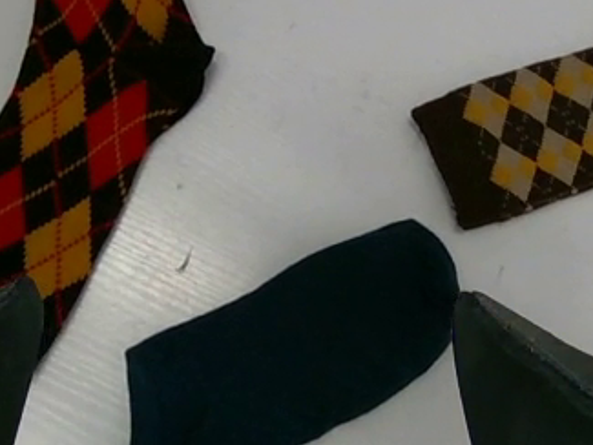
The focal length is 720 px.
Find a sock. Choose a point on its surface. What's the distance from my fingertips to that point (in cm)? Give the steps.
Where the fingertips would meet: at (246, 304), depth ~ 14.9 cm
Sock: at (250, 380), depth ~ 34.2 cm
Forward = object depth - fingertip depth = 34.2 - 14.9 = 19.3 cm
Right of the fingertips ~ -0.6 cm
Down from the fingertips ~ 5.9 cm
Distance = sqrt(forward**2 + right**2 + down**2) = sqrt(19.3**2 + (-0.6)**2 + 5.9**2) = 20.2 cm
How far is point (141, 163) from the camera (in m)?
0.367
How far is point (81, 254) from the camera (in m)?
0.347
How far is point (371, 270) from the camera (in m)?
0.357
